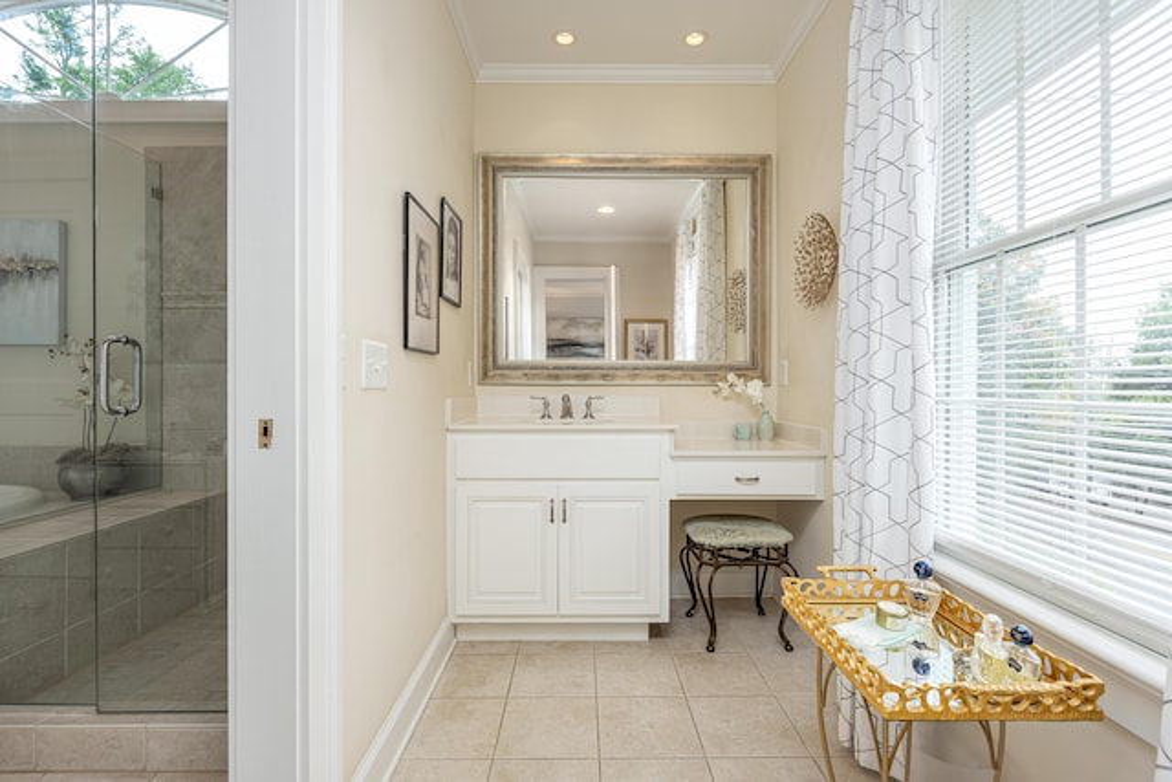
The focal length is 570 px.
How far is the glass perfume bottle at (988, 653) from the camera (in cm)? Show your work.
Edges: (990, 613), (992, 685)
Physical size: about 13.5 cm
Size in pixels = sqrt((992 - 990)^2 + (685 - 613)^2) = 72 px
Distance = focal length * physical size / size in pixels = 570 * 13.5 / 72 = 106.9 cm
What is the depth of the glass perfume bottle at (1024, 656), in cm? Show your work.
Edges: (1023, 624), (1023, 680)
Physical size: about 10.2 cm
Size in pixels = 680 - 624 = 56 px
Distance = focal length * physical size / size in pixels = 570 * 10.2 / 56 = 103.8 cm
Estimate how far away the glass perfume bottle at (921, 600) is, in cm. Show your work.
Edges: (925, 560), (918, 648)
Physical size: about 19.4 cm
Size in pixels = sqrt((925 - 918)^2 + (648 - 560)^2) = 88 px
Distance = focal length * physical size / size in pixels = 570 * 19.4 / 88 = 125.7 cm
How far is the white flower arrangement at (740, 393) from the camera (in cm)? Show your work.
Edges: (715, 383), (772, 407)
Physical size: about 32.1 cm
Size in pixels = sqrt((772 - 715)^2 + (407 - 383)^2) = 62 px
Distance = focal length * physical size / size in pixels = 570 * 32.1 / 62 = 295.1 cm
